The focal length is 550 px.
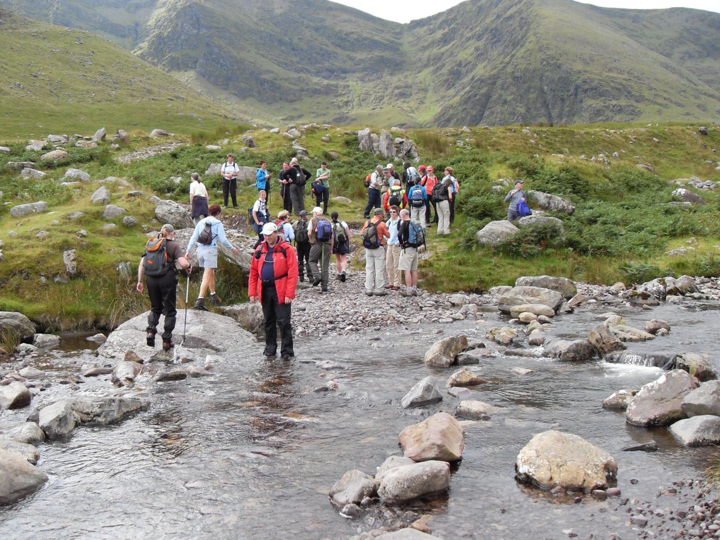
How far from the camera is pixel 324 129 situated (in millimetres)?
43468

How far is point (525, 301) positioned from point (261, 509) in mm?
12395

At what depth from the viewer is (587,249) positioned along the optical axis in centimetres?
2242

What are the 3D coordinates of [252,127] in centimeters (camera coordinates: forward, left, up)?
(5328, 1034, 1368)

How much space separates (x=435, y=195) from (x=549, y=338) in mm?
11957

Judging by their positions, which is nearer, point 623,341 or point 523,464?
point 523,464

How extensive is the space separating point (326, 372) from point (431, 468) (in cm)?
531

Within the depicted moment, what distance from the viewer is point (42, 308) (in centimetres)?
1546

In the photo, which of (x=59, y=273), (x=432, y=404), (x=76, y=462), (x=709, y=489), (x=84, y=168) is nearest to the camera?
(x=709, y=489)

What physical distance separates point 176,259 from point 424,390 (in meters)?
6.74

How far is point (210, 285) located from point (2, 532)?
410 inches

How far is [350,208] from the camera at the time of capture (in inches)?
1222

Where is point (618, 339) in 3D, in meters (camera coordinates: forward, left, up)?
(12.33, -5.75, -1.55)

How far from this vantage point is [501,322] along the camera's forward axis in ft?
51.5

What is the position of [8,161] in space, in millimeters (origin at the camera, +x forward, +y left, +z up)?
(32626, 20686, 6403)

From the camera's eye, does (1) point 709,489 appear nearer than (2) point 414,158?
Yes

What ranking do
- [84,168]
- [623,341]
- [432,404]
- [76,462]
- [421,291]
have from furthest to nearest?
[84,168], [421,291], [623,341], [432,404], [76,462]

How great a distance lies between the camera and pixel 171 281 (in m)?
12.9

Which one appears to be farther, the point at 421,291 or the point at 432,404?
the point at 421,291

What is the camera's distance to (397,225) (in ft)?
63.7

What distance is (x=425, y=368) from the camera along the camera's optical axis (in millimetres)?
11680

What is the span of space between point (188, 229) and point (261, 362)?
913 cm

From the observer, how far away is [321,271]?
20125 mm
